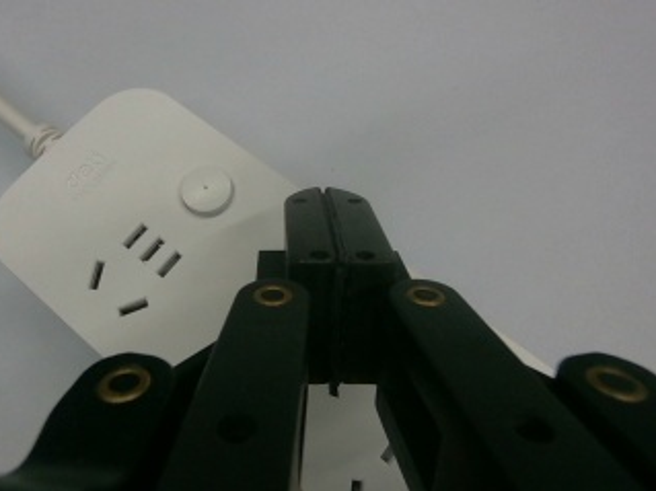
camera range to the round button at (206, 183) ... 12 centimeters
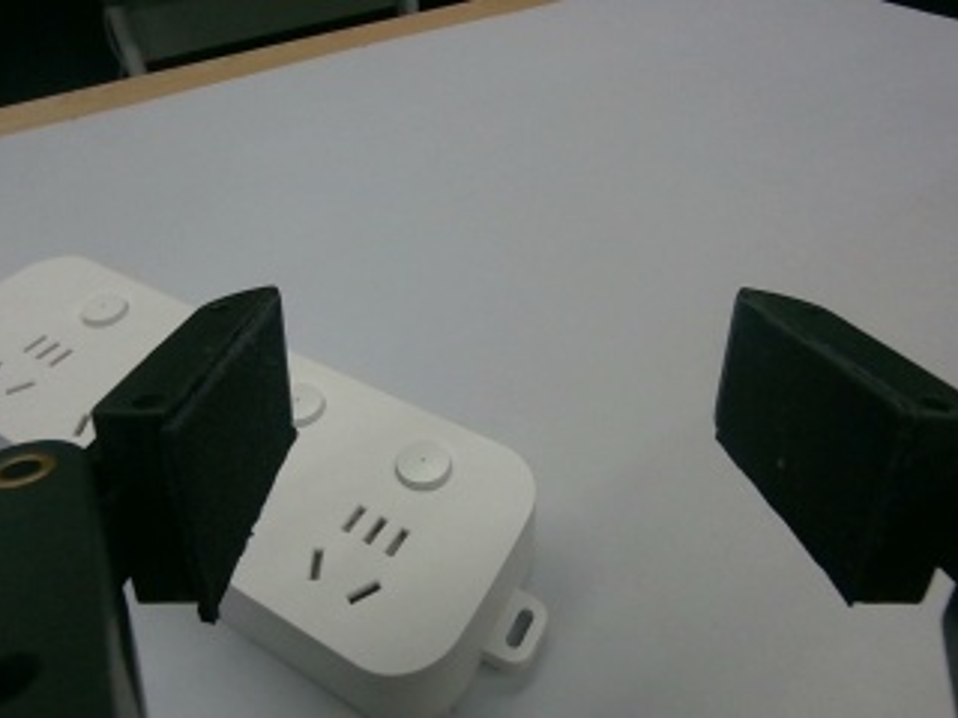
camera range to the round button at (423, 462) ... 17 centimeters
